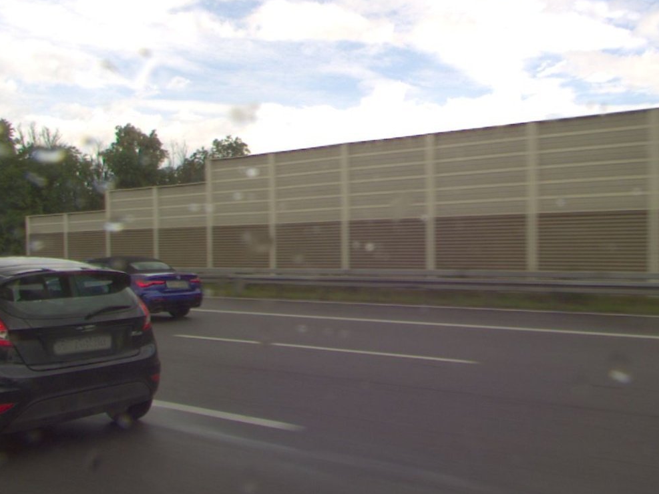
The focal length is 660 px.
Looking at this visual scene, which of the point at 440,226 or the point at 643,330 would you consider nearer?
the point at 643,330

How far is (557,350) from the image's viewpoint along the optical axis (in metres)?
9.48

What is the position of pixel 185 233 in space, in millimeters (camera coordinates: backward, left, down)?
(-32845, 6889, -603)

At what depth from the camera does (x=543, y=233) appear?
21386 millimetres

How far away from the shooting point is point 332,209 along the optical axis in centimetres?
2735

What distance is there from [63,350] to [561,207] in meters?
19.6

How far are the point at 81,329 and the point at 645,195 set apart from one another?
1922 centimetres

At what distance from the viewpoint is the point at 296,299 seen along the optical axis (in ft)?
69.1

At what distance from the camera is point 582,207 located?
20.8 m

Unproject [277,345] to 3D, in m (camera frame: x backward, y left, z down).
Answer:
(-10.59, 0.79, 1.50)

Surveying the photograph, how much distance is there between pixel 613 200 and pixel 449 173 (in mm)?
6058

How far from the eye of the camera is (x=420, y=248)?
2447cm

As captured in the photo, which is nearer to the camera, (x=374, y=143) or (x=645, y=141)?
(x=645, y=141)

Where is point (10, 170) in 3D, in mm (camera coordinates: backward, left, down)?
(-74418, 33741, -7890)

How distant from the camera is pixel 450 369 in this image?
820cm

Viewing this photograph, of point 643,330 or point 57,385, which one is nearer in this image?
point 57,385

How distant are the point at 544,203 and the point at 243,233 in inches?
556

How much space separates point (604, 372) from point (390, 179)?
18.1m

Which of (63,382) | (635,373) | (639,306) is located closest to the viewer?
(63,382)

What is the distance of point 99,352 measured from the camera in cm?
402

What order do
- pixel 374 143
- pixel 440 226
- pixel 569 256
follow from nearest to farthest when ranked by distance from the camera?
pixel 569 256
pixel 440 226
pixel 374 143

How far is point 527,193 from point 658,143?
4527 millimetres

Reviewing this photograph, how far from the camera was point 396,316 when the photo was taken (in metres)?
14.9
